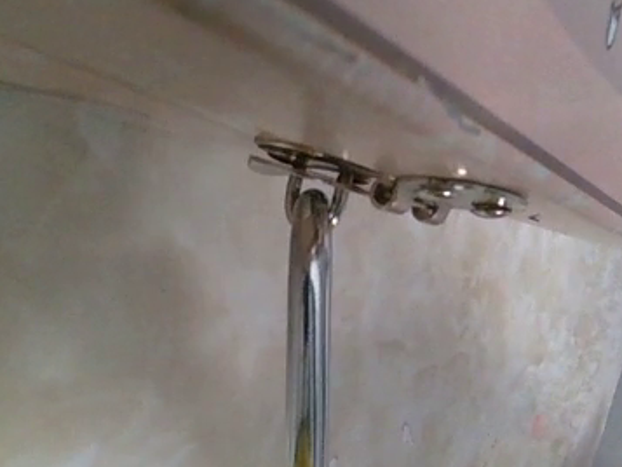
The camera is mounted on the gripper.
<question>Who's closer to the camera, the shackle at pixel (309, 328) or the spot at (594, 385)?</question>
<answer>shackle at pixel (309, 328)</answer>
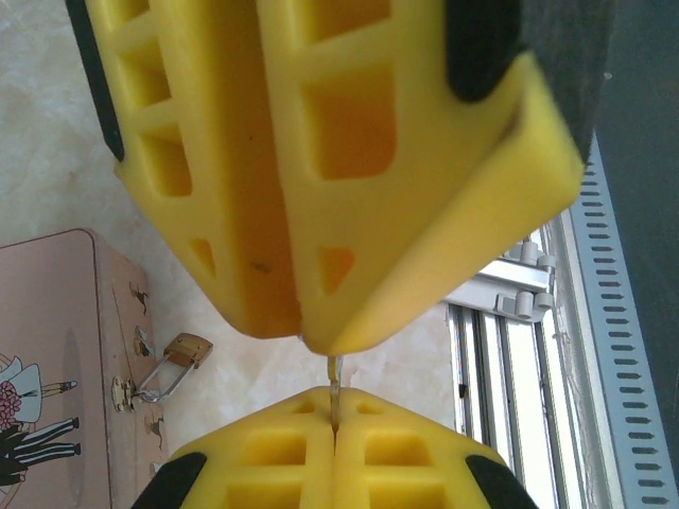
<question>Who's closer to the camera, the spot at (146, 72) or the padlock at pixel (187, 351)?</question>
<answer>spot at (146, 72)</answer>
